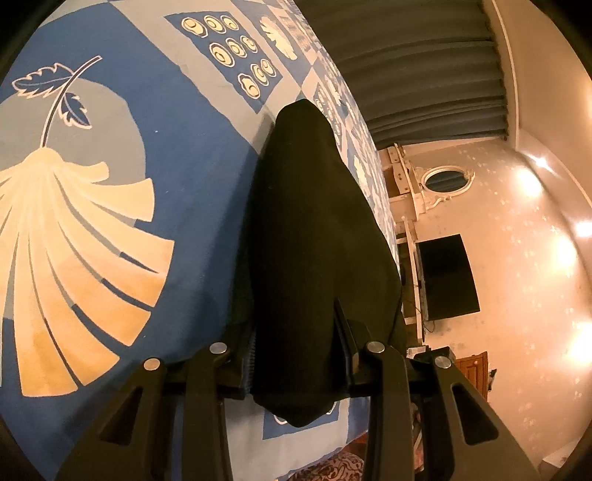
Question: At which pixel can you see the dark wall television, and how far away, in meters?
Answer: (x=448, y=278), 1.63 meters

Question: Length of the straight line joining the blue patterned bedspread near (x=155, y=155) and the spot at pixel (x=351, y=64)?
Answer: About 2.92 meters.

